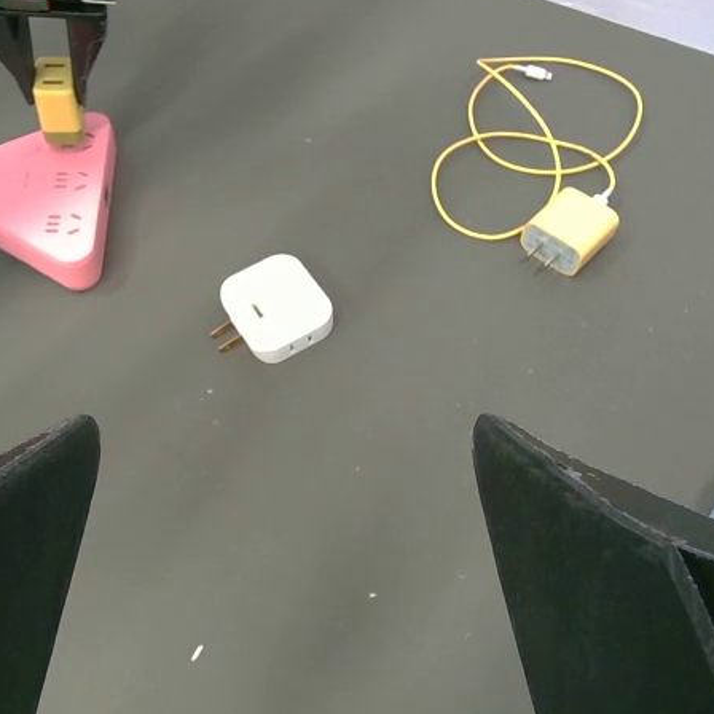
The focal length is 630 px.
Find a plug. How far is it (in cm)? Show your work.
Location: (564, 235)
Opposite edges: (546, 206), (595, 254)
Span in the image = √((595 − 546)² + (254 − 206)²) = 69 px
Actual span ≈ 4.3 cm
Distance from the camera = focal length × actual span / span in the image = 630 × 4.3 / 69 = 39.3 cm
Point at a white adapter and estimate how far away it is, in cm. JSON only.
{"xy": [274, 302], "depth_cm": 38.9}
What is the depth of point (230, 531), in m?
0.331
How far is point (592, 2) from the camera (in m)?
0.541
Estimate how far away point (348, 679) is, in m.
0.290
